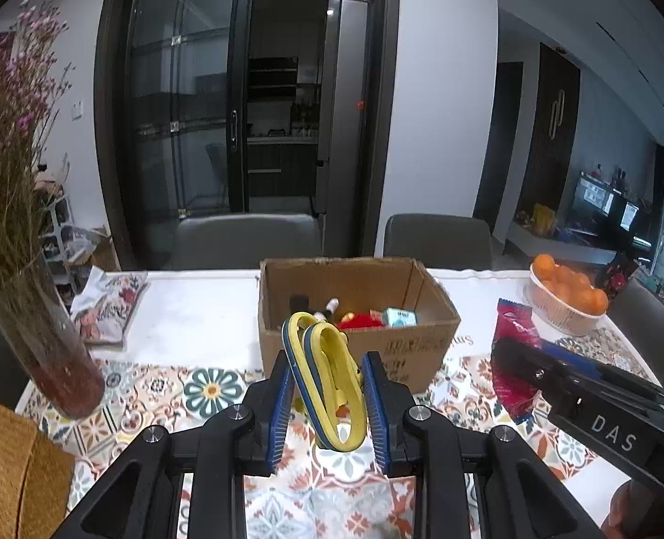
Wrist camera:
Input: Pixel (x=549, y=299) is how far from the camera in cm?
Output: around 52.6 cm
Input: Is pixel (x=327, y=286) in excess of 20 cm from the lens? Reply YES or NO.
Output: YES
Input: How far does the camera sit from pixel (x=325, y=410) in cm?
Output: around 9.7 cm
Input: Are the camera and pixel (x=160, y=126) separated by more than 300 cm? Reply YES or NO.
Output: NO
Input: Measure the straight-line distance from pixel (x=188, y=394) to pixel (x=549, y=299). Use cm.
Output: around 74.8 cm
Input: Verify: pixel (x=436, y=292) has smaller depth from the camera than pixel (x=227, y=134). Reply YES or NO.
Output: YES
